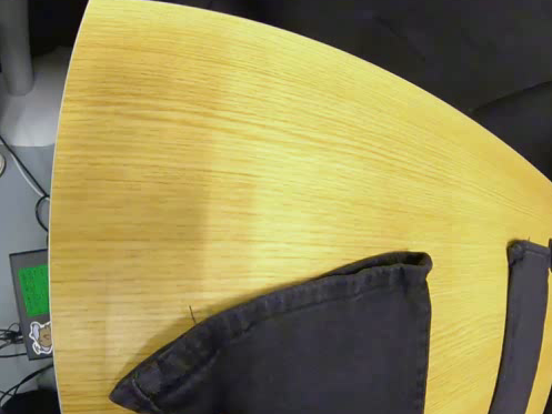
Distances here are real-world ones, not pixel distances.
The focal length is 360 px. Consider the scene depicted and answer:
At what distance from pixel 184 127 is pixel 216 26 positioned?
0.229 ft

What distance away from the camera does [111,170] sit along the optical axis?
113 millimetres

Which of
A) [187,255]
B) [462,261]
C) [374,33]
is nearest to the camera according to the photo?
[187,255]

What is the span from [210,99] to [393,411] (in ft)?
0.660

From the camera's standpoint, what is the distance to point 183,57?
5.44 inches

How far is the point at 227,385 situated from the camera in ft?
0.391

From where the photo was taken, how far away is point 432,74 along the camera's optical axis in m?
0.684

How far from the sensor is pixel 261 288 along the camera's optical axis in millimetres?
138

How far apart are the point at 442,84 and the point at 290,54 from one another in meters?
0.677

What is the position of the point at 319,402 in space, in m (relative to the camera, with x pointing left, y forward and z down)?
(-0.024, 0.138, 0.098)

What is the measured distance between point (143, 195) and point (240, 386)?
0.091 metres

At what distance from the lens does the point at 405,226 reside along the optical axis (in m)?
0.196

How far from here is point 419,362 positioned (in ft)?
0.584

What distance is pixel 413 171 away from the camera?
21.1cm

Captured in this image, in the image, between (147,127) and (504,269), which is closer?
(147,127)

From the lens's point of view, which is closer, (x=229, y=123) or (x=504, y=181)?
(x=229, y=123)

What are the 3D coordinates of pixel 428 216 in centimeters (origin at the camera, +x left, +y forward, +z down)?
(-9.6, 21.1, 0.3)
